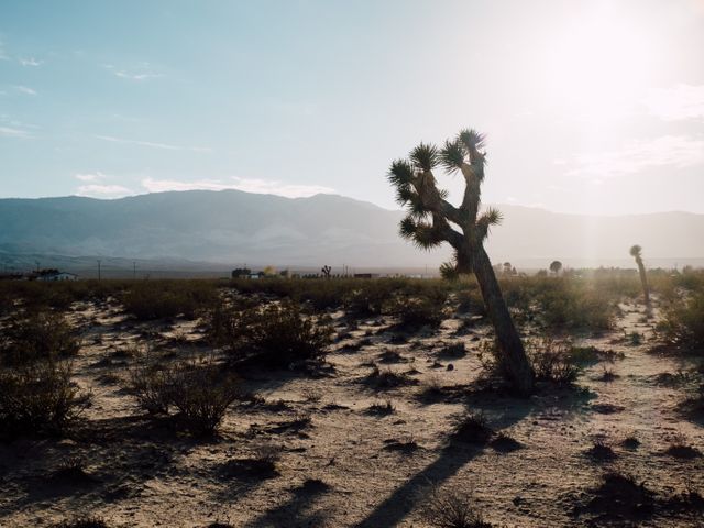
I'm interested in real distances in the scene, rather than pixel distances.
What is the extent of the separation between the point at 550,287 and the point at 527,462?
65.9ft

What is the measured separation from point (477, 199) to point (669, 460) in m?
4.83

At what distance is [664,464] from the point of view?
17.5 ft

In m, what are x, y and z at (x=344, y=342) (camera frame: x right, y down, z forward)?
(-0.17, 1.88, 12.57)

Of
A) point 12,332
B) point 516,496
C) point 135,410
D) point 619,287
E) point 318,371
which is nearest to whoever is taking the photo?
point 516,496

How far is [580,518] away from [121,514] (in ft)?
12.5

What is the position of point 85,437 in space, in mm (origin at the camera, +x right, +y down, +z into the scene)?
(-2894, 1880, 5715)

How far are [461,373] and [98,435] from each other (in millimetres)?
6148

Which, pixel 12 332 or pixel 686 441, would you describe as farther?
pixel 12 332

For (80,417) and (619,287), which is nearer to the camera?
(80,417)

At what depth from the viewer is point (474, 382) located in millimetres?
8867

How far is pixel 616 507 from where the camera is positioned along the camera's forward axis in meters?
4.52

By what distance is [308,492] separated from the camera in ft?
16.1

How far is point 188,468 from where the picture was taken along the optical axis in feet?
17.4

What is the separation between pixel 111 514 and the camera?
4.37 m

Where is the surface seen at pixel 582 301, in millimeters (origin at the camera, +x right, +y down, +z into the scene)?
(7553, 1244, 17266)

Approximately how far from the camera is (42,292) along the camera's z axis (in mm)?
22453

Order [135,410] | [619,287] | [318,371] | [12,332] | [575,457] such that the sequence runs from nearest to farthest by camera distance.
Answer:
[575,457]
[135,410]
[318,371]
[12,332]
[619,287]

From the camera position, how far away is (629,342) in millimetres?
12094

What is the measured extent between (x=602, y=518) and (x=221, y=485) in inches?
133

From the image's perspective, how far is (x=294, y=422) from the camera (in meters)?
6.84

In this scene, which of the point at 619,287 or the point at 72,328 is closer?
the point at 72,328

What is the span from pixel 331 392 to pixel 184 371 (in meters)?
2.55
